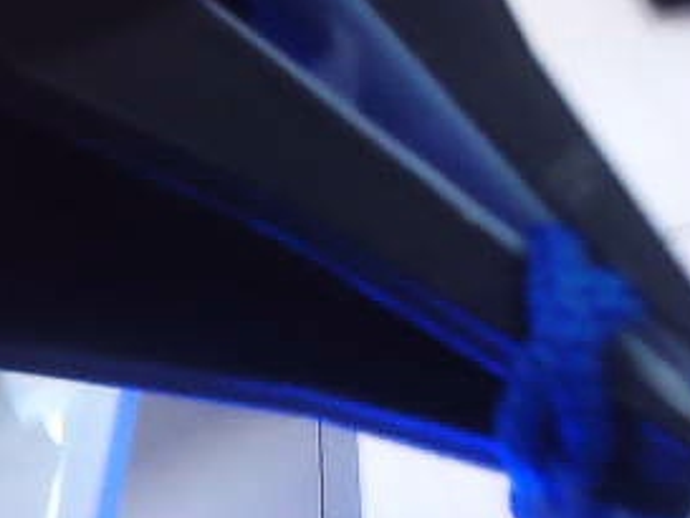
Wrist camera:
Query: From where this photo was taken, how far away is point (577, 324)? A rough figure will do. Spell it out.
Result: Eight centimetres.
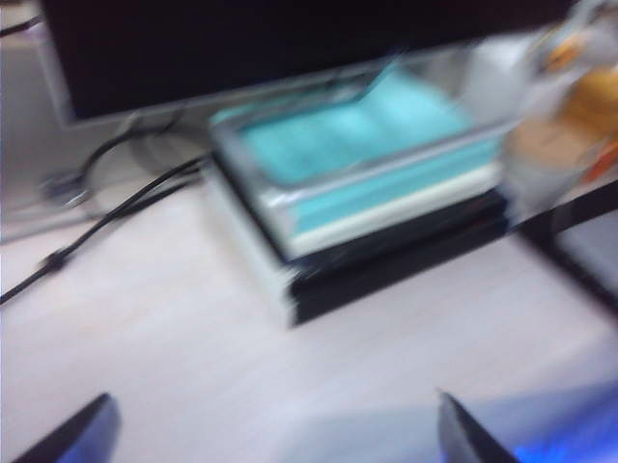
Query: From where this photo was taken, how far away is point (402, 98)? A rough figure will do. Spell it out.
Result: Fifty-two centimetres.
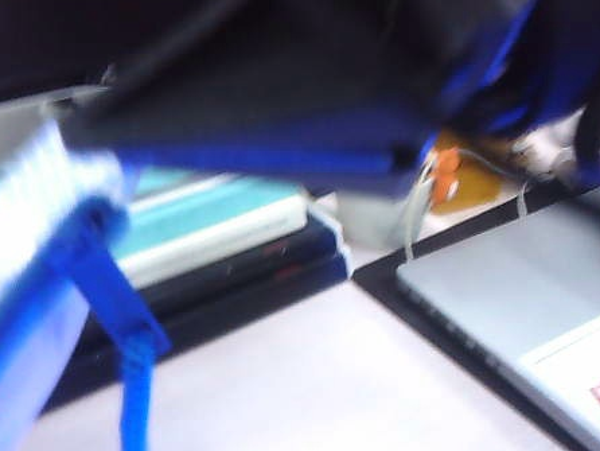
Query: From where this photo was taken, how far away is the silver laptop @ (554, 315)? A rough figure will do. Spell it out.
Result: Forty-four centimetres.
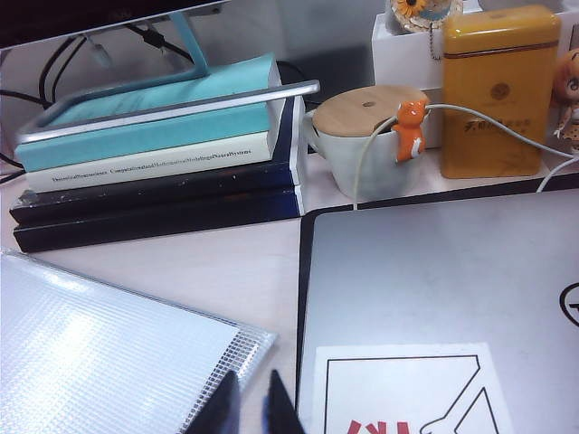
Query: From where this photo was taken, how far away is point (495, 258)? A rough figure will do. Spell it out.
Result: Twenty-six centimetres.
